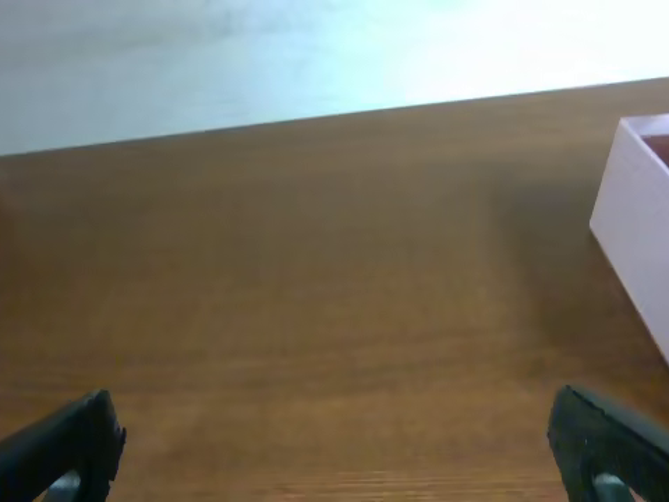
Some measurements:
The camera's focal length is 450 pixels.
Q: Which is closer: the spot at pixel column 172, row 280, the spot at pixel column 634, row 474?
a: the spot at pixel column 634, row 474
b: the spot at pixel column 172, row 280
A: a
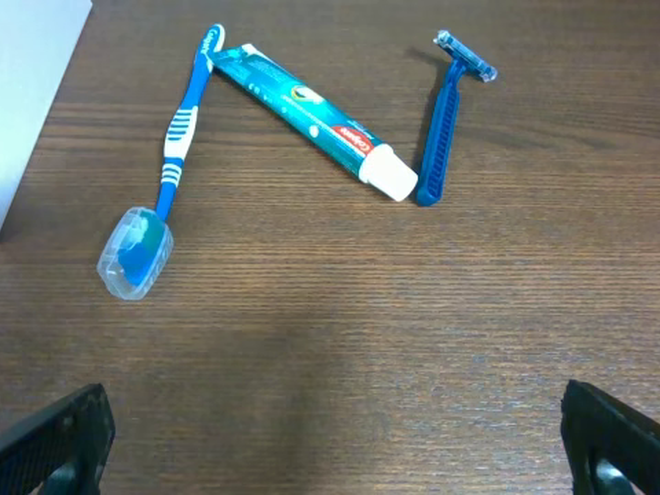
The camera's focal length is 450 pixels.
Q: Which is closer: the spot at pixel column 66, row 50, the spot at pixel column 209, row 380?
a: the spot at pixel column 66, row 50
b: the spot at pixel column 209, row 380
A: b
